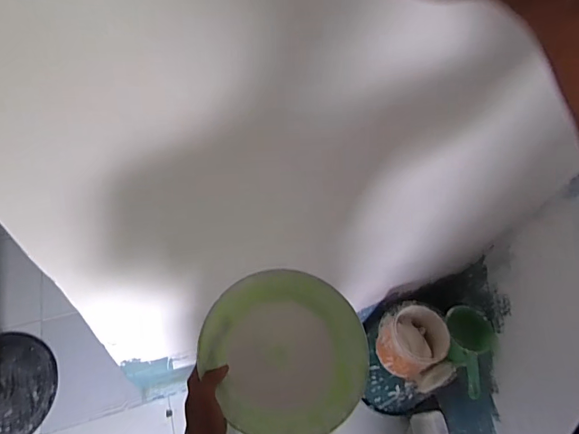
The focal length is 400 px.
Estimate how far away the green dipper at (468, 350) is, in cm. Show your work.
Opposite edges: (468, 305), (474, 399)
Actual size ≈ 27.1 cm
Apparent size = √((474 − 468)² + (399 − 305)²) = 94 px
Distance = focal length × actual size ÷ apparent size = 400 × 27.1 ÷ 94 = 115.3 cm
